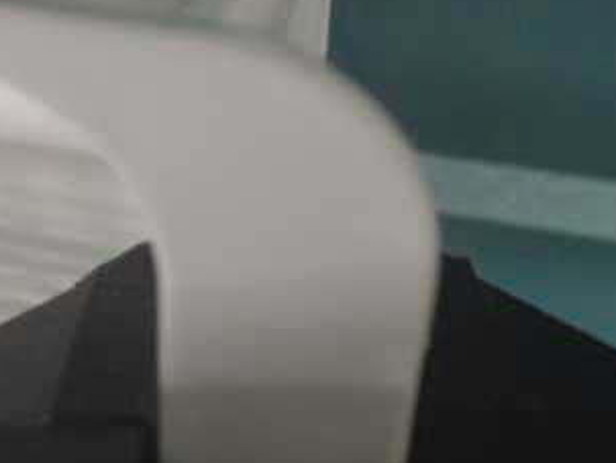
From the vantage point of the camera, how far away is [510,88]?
0.23 meters

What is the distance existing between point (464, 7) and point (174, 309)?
0.456 ft

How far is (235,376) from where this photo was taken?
9.7cm

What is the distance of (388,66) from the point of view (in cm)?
23.1

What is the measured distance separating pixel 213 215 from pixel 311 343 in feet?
0.04

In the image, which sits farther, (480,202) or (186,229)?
(480,202)

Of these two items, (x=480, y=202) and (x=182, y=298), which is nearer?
(x=182, y=298)

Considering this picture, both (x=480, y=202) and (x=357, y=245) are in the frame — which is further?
(x=480, y=202)

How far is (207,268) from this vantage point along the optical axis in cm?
9.4

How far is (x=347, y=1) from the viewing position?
8.87 inches

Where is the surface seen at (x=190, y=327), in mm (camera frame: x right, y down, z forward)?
(-8, 7, 96)

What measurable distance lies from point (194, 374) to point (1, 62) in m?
0.03

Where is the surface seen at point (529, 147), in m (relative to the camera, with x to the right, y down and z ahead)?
(0.038, -0.015, 0.234)

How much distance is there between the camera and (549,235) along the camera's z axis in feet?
0.80

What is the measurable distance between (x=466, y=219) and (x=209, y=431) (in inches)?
5.91

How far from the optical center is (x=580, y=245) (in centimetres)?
24.2

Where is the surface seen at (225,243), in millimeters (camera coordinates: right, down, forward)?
(-6, 1, 93)

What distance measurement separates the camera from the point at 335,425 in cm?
9.8

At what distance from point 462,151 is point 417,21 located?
0.085 feet

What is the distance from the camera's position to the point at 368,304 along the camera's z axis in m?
0.09
